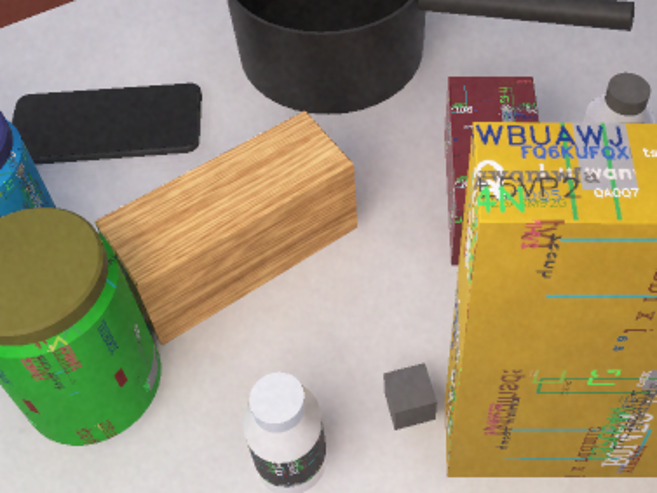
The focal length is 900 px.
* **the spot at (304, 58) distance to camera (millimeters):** 698
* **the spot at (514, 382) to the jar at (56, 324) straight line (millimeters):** 240
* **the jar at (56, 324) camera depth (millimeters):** 495
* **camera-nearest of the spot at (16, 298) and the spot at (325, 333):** spot at (16, 298)
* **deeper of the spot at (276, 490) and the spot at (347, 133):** spot at (347, 133)
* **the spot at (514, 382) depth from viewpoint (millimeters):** 463
